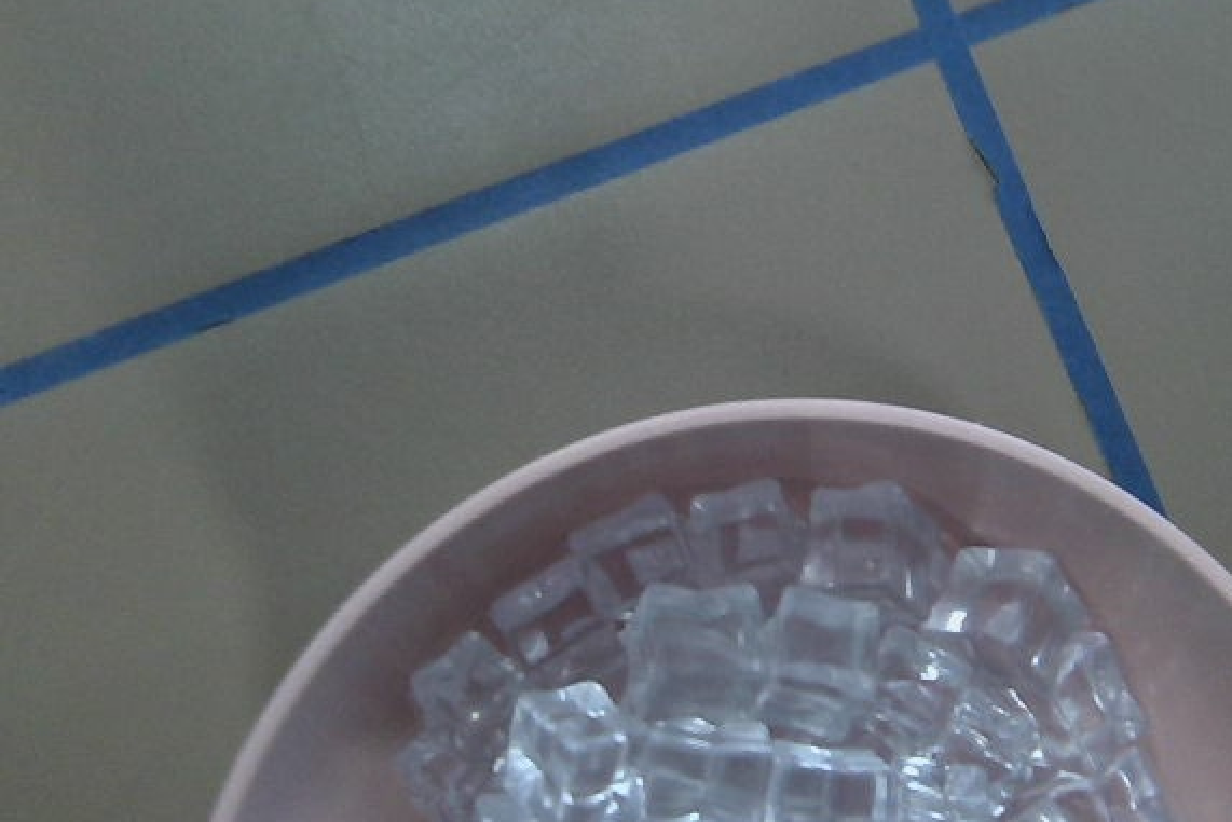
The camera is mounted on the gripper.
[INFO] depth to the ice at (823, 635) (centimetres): 20.4
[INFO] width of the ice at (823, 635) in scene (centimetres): 2.2
